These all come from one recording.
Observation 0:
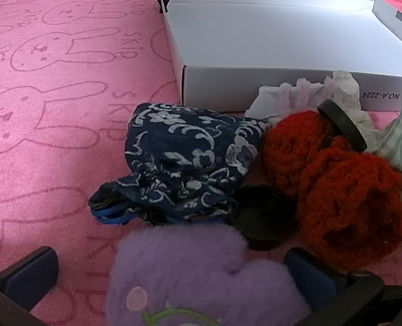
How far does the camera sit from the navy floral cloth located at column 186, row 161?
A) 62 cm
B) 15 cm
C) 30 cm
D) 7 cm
B) 15 cm

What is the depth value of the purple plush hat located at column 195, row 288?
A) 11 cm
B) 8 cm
A) 11 cm

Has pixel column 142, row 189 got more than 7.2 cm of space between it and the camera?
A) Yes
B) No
A) Yes

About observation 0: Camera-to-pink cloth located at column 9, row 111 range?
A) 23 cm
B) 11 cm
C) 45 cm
A) 23 cm

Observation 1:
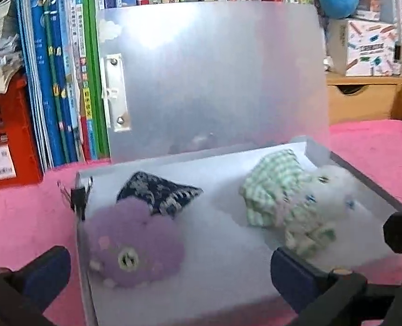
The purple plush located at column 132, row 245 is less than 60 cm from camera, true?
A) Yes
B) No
A) Yes

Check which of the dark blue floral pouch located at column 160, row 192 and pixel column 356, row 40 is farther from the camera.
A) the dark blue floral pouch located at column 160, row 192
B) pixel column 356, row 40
B) pixel column 356, row 40

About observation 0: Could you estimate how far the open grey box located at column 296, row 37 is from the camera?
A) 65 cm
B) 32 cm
B) 32 cm

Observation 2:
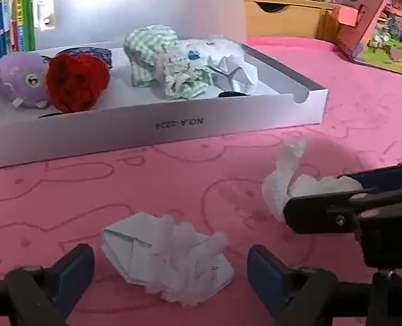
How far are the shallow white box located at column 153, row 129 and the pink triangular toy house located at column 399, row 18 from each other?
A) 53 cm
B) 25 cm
A) 53 cm

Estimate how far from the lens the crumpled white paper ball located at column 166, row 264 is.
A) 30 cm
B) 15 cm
B) 15 cm

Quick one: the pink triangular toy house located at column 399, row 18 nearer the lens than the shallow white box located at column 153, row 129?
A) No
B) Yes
A) No

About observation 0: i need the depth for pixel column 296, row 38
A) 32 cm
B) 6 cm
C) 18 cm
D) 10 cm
A) 32 cm

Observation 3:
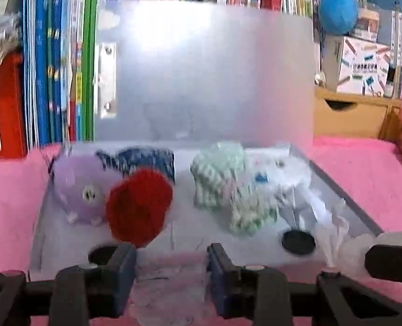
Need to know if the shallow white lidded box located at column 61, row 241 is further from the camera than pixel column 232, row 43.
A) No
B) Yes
A) No

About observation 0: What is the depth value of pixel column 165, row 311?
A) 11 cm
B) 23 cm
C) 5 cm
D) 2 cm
A) 11 cm

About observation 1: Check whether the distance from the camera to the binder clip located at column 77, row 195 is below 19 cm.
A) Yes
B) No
B) No

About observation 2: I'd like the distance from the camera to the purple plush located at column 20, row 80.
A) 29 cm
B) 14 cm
A) 29 cm

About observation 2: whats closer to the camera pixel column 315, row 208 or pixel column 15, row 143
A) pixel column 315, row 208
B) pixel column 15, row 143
A) pixel column 315, row 208

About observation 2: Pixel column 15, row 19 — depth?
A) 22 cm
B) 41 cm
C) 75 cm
B) 41 cm

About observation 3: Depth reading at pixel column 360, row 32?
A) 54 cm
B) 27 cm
A) 54 cm

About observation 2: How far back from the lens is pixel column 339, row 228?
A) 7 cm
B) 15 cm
B) 15 cm

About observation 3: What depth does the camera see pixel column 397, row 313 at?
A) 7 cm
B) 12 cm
A) 7 cm

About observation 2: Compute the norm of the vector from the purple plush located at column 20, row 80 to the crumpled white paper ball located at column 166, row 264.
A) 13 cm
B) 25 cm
B) 25 cm

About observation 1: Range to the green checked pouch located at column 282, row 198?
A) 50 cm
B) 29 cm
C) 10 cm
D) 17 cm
B) 29 cm

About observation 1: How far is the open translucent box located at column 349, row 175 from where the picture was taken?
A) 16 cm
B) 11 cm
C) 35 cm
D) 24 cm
C) 35 cm

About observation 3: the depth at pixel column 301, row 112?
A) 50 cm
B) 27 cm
A) 50 cm

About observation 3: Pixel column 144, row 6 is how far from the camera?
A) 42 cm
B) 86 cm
A) 42 cm

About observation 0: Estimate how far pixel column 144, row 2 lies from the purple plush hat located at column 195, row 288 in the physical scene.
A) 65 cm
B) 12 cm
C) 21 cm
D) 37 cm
D) 37 cm

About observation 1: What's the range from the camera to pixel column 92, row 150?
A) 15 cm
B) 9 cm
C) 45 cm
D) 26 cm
C) 45 cm

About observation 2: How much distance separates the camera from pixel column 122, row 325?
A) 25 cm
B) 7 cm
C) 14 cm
C) 14 cm

